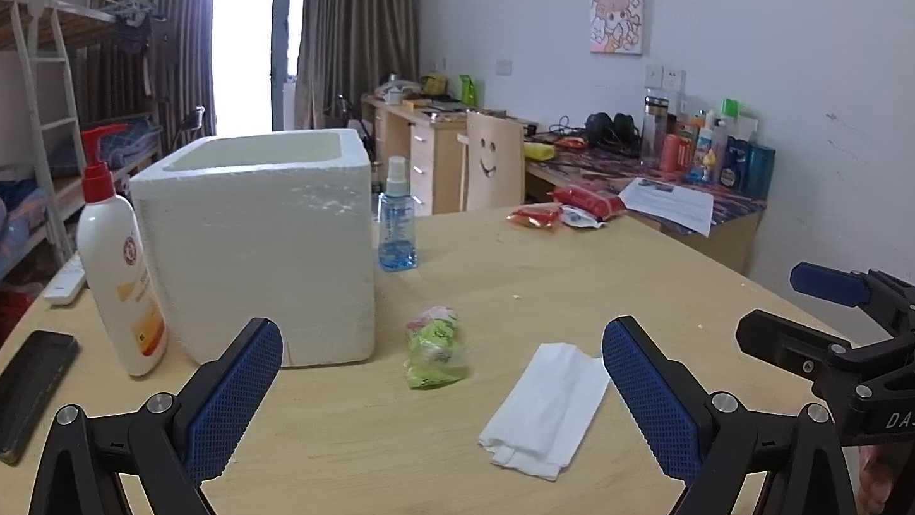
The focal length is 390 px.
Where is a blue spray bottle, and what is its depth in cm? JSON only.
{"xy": [396, 222], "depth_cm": 43.0}
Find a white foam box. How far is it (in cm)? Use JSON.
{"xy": [262, 247], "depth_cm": 23.8}
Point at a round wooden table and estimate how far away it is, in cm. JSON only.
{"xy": [413, 487], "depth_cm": 18.7}
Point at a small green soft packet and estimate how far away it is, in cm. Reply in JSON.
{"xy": [436, 348], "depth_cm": 26.8}
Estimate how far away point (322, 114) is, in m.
3.362
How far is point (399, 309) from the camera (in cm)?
37.0
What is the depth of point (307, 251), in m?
0.249
